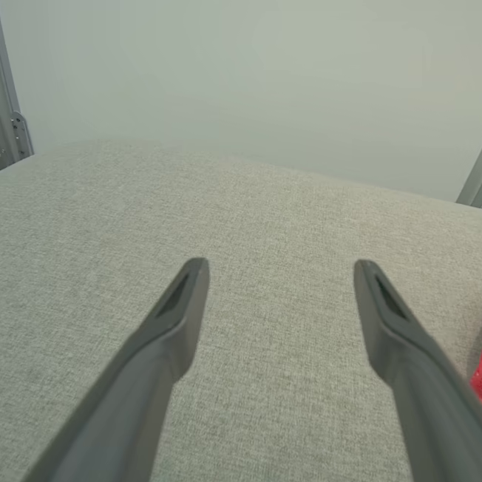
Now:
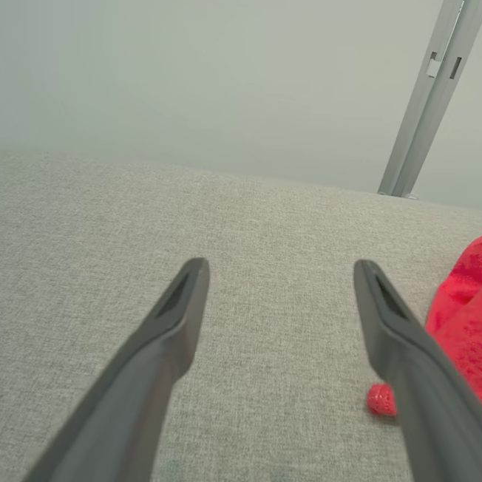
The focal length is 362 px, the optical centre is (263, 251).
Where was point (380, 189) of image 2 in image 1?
[459, 200]
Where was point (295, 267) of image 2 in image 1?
[394, 266]
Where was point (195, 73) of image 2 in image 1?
[286, 78]
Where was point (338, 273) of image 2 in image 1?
[435, 276]
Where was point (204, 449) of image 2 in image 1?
[326, 410]
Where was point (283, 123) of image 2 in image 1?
[366, 130]
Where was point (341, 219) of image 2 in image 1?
[433, 226]
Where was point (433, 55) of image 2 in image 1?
out of view
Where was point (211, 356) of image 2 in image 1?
[326, 334]
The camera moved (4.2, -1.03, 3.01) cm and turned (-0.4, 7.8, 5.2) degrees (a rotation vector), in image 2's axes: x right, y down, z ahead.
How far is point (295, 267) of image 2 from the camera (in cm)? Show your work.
Same point in image 1: (394, 266)
Lens distortion: small
With the camera's turn undone = (394, 266) rotated by (0.4, -7.8, -5.2) degrees = (341, 254)
Disparity in x = 341 - 295 = 46 px
Pixels from centre = 341 - 263 = 78 px
Depth = (focal length * move right - pixels from centre * move ahead) / disparity = (362 * 4.2 - 78 * 3.01) / 46 = (1520.4 - 234.78) / 46 = 1285.62 / 46 = 27.9 cm
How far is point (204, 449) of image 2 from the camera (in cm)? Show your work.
Same point in image 1: (326, 410)
Lens distortion: small
With the camera's turn undone = (326, 410) rotated by (0.4, -7.8, -5.2) degrees = (290, 400)
Disparity in x = 290 - 204 = 86 px
Pixels from centre = 290 - 263 = 27 px
Depth = (focal length * move right - pixels from centre * move ahead) / disparity = (362 * 4.2 - 27 * 3.01) / 86 = (1520.4 - 81.27) / 86 = 1439.13 / 86 = 16.7 cm
